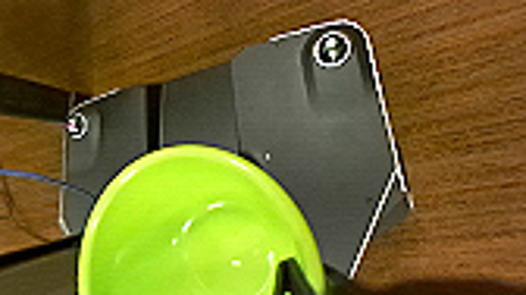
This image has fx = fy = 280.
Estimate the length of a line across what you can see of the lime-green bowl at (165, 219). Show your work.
Real span ≈ 10.3 cm
Edges: (89, 219), (305, 219)
Span in the image = 305 − 89 = 216 px
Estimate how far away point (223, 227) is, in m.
0.162
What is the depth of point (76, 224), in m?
0.578
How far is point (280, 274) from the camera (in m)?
0.102
